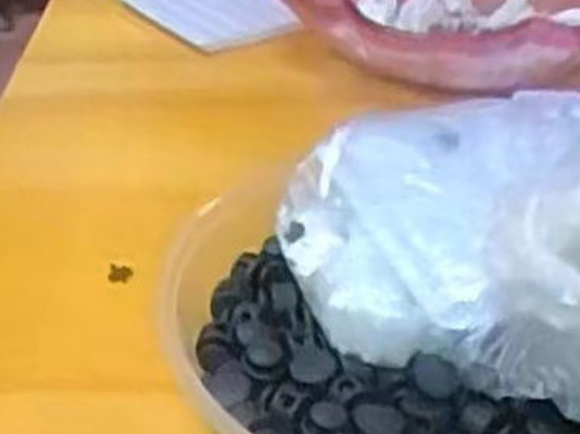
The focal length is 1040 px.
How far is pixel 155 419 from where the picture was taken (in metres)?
0.368

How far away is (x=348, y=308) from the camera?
0.367 metres

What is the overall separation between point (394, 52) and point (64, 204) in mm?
208

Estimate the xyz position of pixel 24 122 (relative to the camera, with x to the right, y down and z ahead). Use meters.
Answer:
(-0.157, -0.056, 0.606)

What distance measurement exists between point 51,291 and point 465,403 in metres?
0.181

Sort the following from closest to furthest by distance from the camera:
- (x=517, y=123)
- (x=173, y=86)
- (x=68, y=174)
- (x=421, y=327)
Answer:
(x=421, y=327), (x=517, y=123), (x=68, y=174), (x=173, y=86)

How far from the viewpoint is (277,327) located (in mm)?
392

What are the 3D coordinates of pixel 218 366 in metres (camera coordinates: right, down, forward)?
(-0.026, 0.054, 0.373)

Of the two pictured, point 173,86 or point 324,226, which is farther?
point 173,86

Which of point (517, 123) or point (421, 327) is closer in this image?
point (421, 327)

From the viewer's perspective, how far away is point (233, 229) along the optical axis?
0.424m

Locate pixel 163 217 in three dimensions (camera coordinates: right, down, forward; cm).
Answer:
(-5.9, 0.0, 48.6)

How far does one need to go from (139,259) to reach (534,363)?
18.9 cm

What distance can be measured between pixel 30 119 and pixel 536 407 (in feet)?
1.218

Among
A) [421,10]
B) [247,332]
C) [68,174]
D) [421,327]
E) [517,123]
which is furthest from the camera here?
[421,10]

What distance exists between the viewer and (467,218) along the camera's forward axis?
0.359 metres

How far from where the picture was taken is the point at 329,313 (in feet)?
1.219

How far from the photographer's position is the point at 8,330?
0.420m

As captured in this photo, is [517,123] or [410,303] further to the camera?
[517,123]

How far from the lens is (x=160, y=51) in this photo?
26.81 inches

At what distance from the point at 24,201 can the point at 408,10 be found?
326 mm

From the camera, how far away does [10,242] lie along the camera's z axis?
0.472m

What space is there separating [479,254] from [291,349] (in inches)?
3.05
